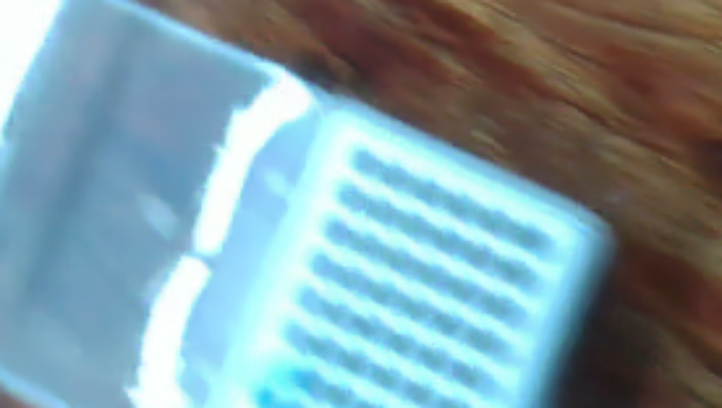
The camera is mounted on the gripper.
From the viewpoint of this photo, pixel (375, 213) is 33.9 centimeters away.
From the viewpoint of this photo, pixel (380, 289) is 33.9 centimeters away.
From the viewpoint of this photo, pixel (257, 61) is 40.3 centimeters away.
From the viewpoint of this photo, pixel (71, 401) is 41.7 centimeters away.
From the viewpoint of this photo, pixel (53, 291) is 41.7 centimeters away.
From the viewpoint of this photo, pixel (561, 134) is 38.4 centimeters away.
Measured from the camera, pixel (192, 312) is 40.8 centimeters away.
The straight-line distance between pixel (71, 401) and pixel (53, 291) is 3.8 centimeters.
